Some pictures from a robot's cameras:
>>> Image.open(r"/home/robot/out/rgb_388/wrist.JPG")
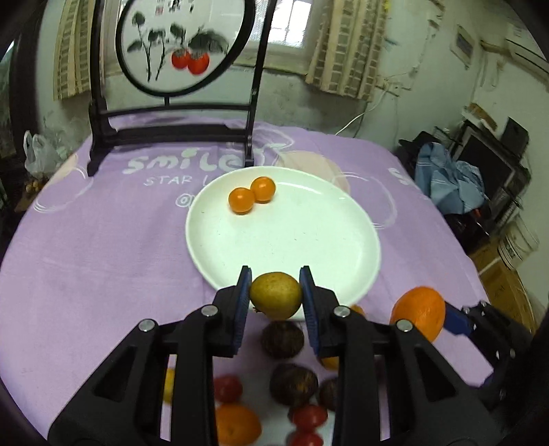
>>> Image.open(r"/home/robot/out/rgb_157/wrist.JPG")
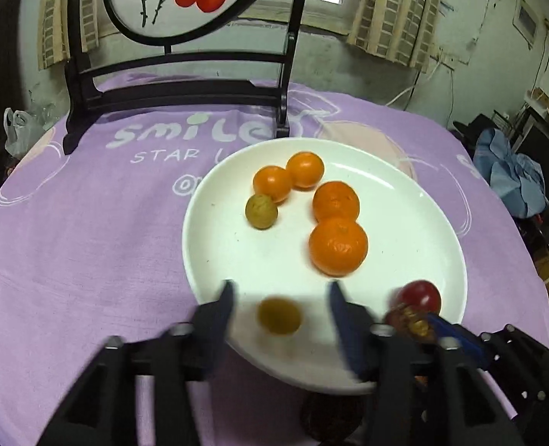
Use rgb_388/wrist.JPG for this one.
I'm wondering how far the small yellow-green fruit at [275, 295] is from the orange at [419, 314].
around 9.2 cm

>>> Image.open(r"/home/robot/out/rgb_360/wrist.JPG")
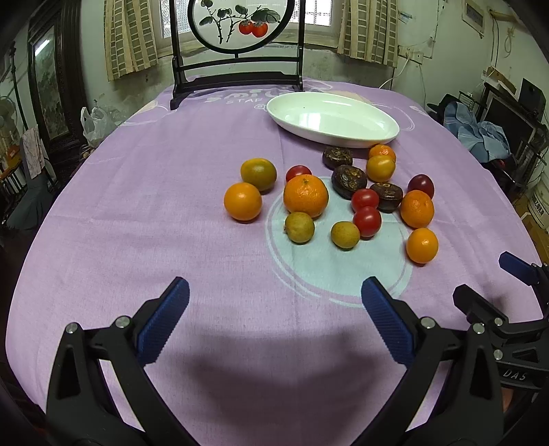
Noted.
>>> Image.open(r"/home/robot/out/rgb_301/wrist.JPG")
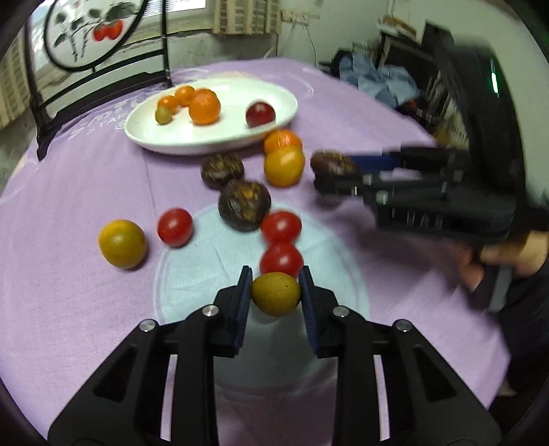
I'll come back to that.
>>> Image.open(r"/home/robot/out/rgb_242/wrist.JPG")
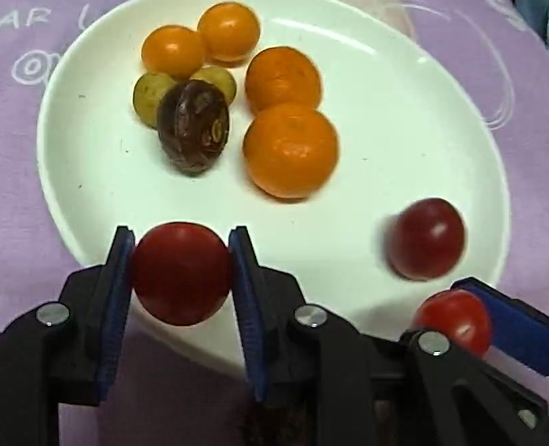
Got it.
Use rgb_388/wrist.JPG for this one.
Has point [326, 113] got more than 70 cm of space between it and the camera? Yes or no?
yes

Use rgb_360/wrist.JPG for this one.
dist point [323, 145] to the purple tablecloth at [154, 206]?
around 26.5 cm

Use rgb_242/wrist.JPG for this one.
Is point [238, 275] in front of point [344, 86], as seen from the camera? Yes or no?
yes

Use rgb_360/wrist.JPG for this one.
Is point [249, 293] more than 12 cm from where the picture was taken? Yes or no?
yes

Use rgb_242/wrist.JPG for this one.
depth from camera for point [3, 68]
around 19.0 cm

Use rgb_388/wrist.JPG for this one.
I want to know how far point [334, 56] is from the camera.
around 61.2 cm

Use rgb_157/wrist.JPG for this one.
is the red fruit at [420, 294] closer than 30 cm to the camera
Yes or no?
yes

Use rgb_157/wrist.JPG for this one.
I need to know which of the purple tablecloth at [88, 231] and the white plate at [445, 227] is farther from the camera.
the white plate

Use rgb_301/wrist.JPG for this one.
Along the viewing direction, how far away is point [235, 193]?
around 16.6 cm

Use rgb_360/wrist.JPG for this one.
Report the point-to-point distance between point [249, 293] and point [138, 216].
around 16.5 cm

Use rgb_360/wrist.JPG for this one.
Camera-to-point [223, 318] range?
around 14.9 cm

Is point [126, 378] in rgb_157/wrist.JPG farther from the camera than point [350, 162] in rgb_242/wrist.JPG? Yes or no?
no

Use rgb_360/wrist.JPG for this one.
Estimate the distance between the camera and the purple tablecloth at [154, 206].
around 22.7 cm

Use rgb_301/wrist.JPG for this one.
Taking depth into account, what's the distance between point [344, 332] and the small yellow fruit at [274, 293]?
around 4.6 cm

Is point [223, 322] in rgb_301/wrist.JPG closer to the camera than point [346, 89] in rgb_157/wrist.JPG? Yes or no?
yes

